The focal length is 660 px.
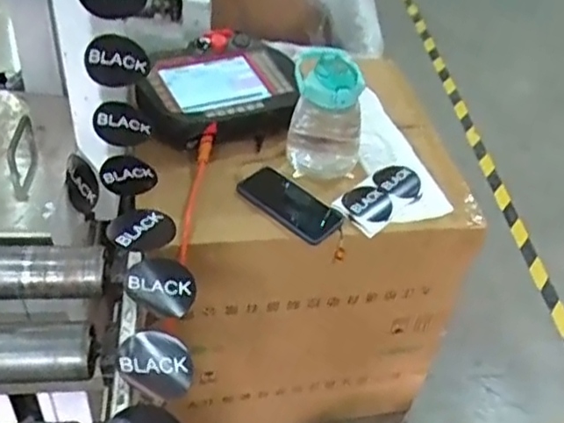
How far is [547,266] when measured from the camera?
6.319 feet

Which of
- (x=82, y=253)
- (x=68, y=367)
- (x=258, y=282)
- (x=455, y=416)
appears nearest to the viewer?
(x=68, y=367)

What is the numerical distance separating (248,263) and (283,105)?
29.8cm

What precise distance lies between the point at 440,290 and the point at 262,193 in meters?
0.367

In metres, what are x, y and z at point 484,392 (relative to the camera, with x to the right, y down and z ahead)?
(0.474, 0.424, 1.519)

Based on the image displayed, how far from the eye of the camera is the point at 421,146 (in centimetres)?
120.6

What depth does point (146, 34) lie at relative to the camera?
5.142ft

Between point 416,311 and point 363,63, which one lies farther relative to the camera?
point 363,63

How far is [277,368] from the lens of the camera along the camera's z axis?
1.219m

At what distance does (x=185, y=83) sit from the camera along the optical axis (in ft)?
3.760

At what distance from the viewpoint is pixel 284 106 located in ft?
3.659

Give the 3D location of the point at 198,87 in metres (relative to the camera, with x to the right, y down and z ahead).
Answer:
(-0.144, -0.215, 1.142)

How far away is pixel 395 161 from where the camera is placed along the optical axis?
45.49 inches

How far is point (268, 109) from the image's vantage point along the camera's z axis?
44.13 inches

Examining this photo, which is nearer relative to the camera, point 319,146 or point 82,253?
point 82,253

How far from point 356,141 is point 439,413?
2.287ft

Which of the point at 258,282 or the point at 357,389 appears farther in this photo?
the point at 357,389

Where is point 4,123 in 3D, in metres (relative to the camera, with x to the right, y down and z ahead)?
(-0.367, -0.117, 0.884)

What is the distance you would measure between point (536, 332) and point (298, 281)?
89.9 centimetres

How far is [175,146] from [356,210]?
1.035ft

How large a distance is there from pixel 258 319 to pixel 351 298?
158 millimetres

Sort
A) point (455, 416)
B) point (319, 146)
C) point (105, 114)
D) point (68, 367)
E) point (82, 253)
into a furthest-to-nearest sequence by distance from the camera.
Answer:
point (455, 416)
point (319, 146)
point (105, 114)
point (82, 253)
point (68, 367)

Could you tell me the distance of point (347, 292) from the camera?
1.078m
